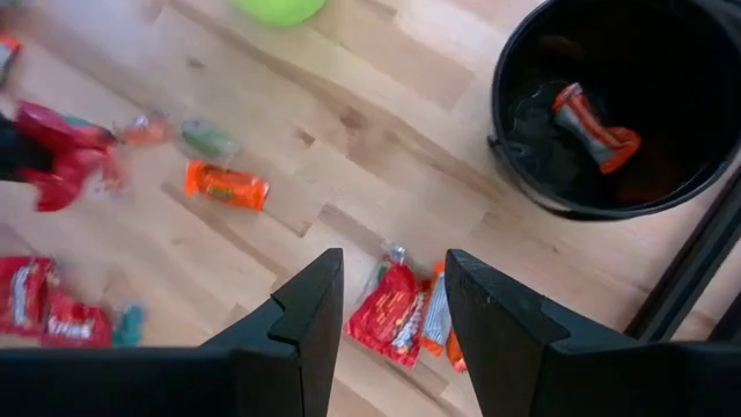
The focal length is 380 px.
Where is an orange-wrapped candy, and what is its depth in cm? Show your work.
Pixel: (596, 127)
Endpoints: (559, 93), (626, 160)
Apparent size = sqrt((626 - 559)^2 + (160 - 93)^2) = 95 px
Physical size: about 7.7 cm
Distance = focal length * physical size / apparent size = 380 * 7.7 / 95 = 30.8 cm
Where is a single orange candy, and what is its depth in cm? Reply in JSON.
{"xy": [226, 184], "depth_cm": 35.5}
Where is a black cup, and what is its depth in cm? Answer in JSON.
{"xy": [608, 104], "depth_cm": 32.4}
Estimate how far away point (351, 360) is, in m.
0.347
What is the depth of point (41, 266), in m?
0.386
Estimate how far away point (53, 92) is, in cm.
40.8
